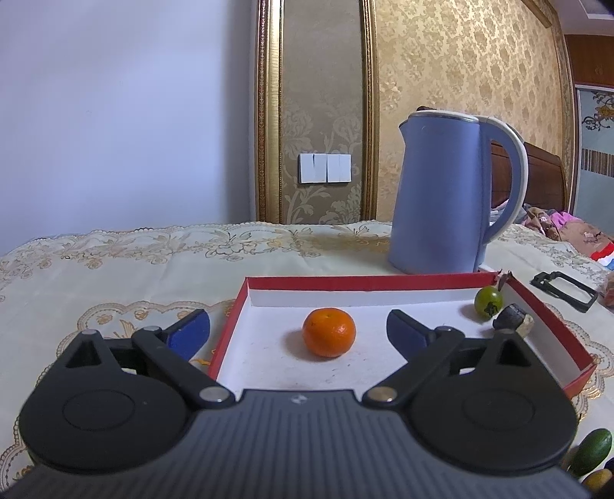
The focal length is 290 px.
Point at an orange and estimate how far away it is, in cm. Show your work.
Pixel: (329, 329)
Edges: (302, 332), (355, 332)
Apparent size = 355 − 302 = 53 px
Real size ≈ 4.3 cm
Distance = focal length × real size / apparent size = 290 × 4.3 / 53 = 23.5 cm
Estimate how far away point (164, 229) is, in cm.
56.6
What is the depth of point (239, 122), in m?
0.82
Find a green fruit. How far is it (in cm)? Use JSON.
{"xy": [489, 300], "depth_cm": 25.2}
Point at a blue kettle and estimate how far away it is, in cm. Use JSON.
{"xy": [442, 233], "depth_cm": 34.4}
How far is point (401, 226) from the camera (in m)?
0.40
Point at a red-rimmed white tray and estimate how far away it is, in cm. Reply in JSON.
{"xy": [261, 352], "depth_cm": 23.4}
